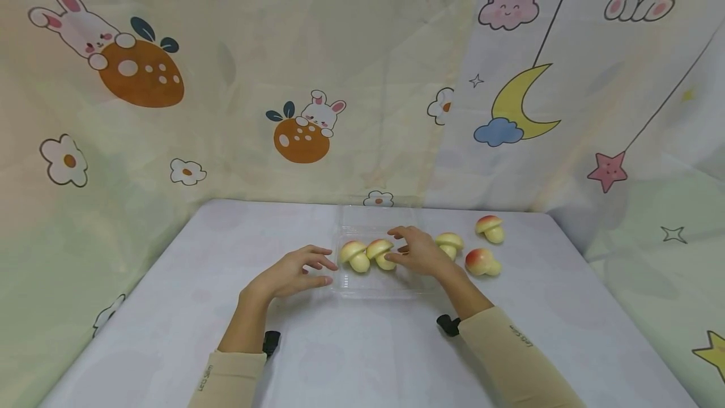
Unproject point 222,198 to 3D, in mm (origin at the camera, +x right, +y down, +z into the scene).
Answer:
(-408, -16, 780)

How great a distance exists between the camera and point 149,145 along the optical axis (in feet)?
1.826

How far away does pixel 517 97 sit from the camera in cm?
55.3

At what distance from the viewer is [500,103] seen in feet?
1.854

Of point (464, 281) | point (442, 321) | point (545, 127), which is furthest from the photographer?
point (545, 127)

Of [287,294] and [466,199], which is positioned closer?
[287,294]

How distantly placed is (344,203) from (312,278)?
0.349m

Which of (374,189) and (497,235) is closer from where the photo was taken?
(497,235)

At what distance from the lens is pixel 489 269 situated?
55.5 centimetres

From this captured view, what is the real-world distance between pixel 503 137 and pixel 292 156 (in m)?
0.505

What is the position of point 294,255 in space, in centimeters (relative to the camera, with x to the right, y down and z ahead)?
(-12.2, 10.5, 48.5)

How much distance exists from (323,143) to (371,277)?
35.8 cm

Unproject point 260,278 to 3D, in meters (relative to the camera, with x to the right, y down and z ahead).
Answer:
(-0.164, 0.137, 0.435)

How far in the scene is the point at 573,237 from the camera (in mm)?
677

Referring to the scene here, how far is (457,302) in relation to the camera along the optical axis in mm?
422

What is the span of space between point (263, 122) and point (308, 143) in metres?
0.110

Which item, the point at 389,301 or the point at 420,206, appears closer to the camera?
the point at 389,301

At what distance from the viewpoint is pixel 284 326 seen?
0.491 m

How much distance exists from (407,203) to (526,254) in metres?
0.329

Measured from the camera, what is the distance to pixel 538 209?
76.1 cm

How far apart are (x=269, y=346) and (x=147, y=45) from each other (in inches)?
24.27

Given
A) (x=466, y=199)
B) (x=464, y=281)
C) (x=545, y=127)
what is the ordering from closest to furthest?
(x=464, y=281), (x=545, y=127), (x=466, y=199)

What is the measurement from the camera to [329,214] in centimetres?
72.8
